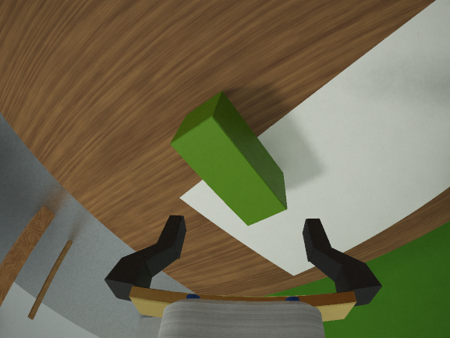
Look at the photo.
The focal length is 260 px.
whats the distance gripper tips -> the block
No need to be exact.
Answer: 110 millimetres
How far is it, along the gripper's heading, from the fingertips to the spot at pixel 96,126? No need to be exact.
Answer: 176 millimetres
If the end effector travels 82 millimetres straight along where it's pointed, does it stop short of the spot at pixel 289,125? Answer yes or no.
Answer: yes
